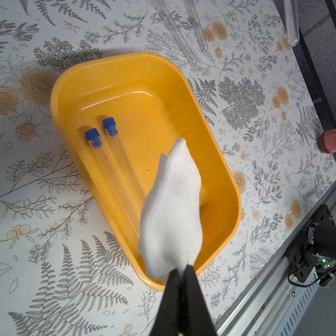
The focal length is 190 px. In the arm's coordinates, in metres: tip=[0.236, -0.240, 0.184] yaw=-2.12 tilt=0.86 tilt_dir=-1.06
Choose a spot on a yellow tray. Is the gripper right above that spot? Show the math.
Yellow tray: pixel (170, 95)
Going straight down, the gripper lands at: (127, 248)
Gap right in the image ≈ 0.058 m
Gap up in the image ≈ 0.188 m
Image right, in the arm's axes = (cos(yaw), sin(yaw)) = (cos(-2.12), sin(-2.12)) = (-0.522, -0.853)
Image up, in the arm's axes = (-sin(yaw), cos(yaw)) = (0.853, -0.522)
Move = gap right × image right + gap up × image up = 0.058 × (-0.522, -0.853) + 0.188 × (0.853, -0.522) = (0.130, -0.148) m
New position = tip + move = (0.236, -0.240) + (0.130, -0.148) = (0.366, -0.388) m
Length of the move = √(0.130² + (-0.148)²) = 0.197 m
Lined up (within 0.02 m)? 0.197 ≥ 0.02, so no
